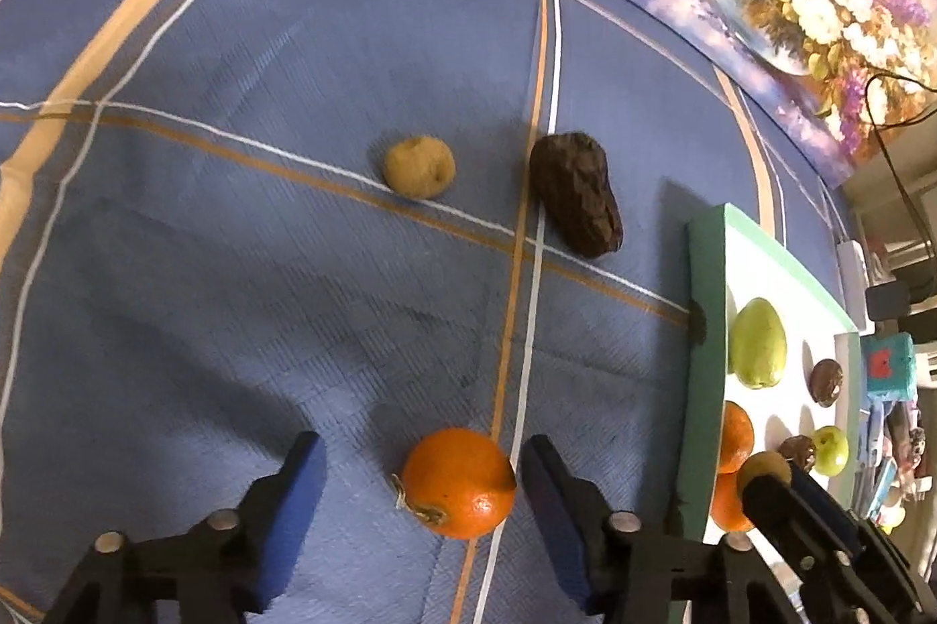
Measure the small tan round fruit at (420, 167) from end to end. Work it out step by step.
True span ≈ 2.6 cm
Edges: (383, 167), (455, 167)
Span in the image = 455 - 383 = 72 px
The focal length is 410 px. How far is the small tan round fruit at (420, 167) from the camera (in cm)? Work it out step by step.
Distance from the camera = focal length × true span / span in the image = 410 × 2.6 / 72 = 14.8 cm
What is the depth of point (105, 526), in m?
0.102
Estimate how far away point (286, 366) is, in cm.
13.1
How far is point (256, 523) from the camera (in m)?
0.073
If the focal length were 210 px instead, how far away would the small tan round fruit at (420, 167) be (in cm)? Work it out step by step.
Distance from the camera = focal length × true span / span in the image = 210 × 2.6 / 72 = 7.6 cm
